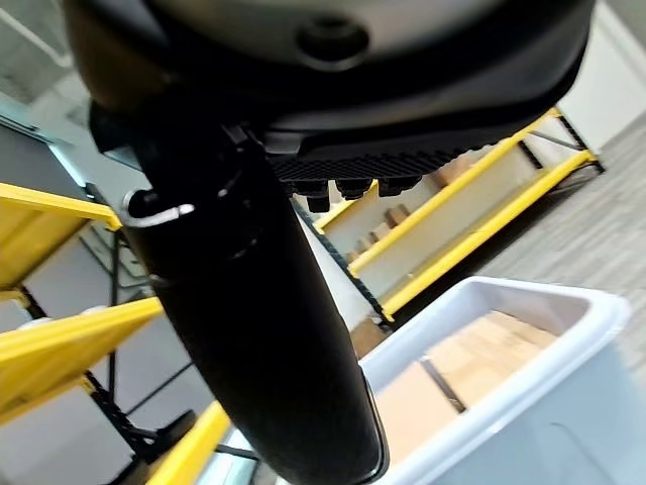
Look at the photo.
Quick one: depth of pixel (111,99) in centimetres? Reply in plain English. Answer: The distance between the lens and pixel (111,99) is 5.2 cm.
What is the distance between the camera and pixel (272,417) in centimetres? Reply in plain English. Answer: Pixel (272,417) appears at a camera distance of 7.6 cm.
Please give distance of pixel (204,366) from pixel (272,417). Report lengths in centimetres. Reply in plain English. Answer: Measured point to point, pixel (204,366) and pixel (272,417) are 2.2 cm apart.
Check the photo: how much farther is pixel (351,371) than pixel (150,215) in centimetres? Reply in plain English. Answer: How much farther pixel (351,371) is than pixel (150,215) from the camera: 2.6 cm.
Tell me if pixel (204,366) is nearer to the camera than 10 cm. Answer yes or no. Answer: Yes.
